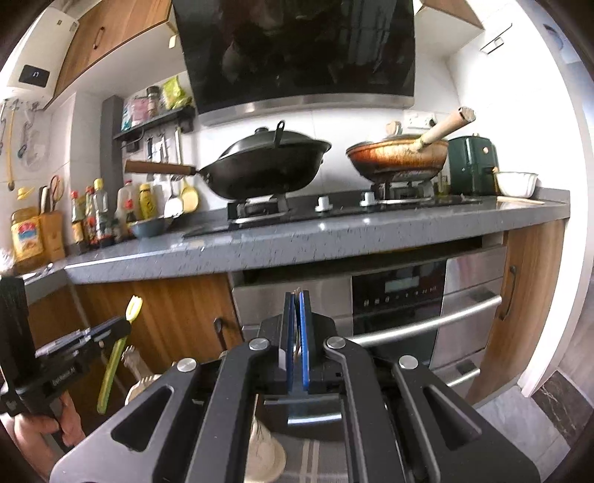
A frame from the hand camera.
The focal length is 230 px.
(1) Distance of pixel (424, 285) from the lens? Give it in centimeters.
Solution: 37.0 cm
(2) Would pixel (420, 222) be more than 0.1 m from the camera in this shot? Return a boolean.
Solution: true
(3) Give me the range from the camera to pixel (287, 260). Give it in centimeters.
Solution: 32.9 cm
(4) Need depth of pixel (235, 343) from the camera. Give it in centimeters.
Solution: 39.3 cm
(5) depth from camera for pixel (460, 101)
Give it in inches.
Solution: 30.2 in
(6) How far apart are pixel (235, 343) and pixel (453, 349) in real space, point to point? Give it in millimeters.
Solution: 495 mm
